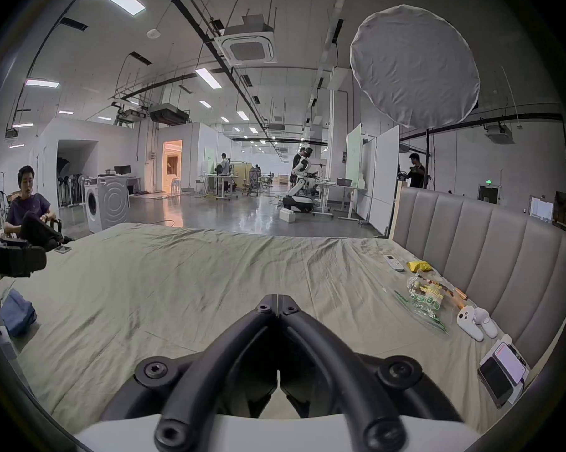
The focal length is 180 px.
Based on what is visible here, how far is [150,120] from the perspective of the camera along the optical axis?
507.1 centimetres

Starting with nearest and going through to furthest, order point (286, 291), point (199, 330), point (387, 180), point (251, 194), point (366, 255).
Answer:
1. point (199, 330)
2. point (286, 291)
3. point (366, 255)
4. point (387, 180)
5. point (251, 194)

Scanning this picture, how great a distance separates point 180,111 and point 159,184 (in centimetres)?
317.1

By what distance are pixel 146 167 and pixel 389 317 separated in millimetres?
8251

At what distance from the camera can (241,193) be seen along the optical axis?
652.4 centimetres

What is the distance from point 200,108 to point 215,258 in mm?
8233

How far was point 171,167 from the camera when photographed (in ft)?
21.09

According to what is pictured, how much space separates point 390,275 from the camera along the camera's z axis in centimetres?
60.6

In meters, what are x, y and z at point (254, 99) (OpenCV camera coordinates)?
(-1.249, -5.622, 6.504)

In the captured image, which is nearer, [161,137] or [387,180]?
[387,180]

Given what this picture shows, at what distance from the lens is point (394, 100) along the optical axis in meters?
0.80

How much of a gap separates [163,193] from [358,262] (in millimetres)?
7279

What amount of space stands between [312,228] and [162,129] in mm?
7598

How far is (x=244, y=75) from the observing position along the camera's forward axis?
5109 mm

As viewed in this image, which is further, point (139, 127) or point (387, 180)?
point (139, 127)

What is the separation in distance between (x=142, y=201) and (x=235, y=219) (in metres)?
3.95

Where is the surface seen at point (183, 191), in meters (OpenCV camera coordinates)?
(-4.031, -1.386, 6.395)

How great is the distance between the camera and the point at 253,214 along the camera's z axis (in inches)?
149.56

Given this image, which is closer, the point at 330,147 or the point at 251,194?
the point at 330,147

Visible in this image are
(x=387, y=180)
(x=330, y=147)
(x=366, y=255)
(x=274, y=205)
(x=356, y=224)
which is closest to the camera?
(x=366, y=255)

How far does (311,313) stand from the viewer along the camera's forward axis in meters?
0.43

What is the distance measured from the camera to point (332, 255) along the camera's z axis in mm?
796

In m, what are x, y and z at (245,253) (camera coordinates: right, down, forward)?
(-0.162, 0.120, 0.757)
